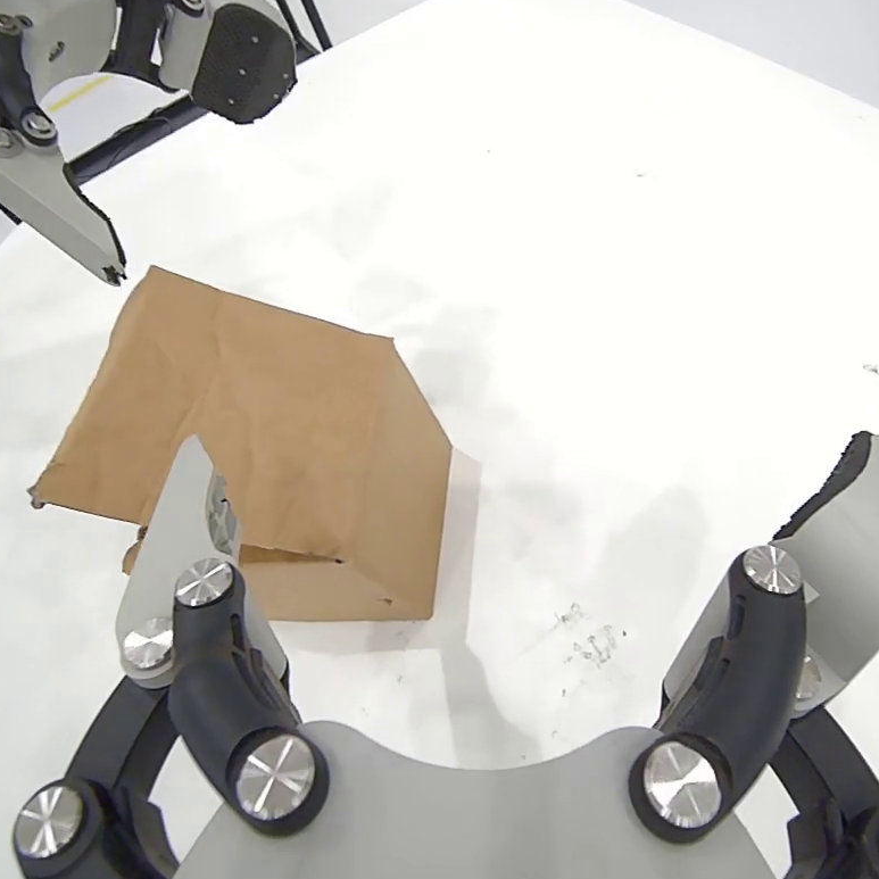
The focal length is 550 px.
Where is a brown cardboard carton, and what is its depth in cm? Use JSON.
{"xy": [330, 449], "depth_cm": 16.8}
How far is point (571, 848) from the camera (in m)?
0.053
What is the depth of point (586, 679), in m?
0.195
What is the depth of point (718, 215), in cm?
29.6
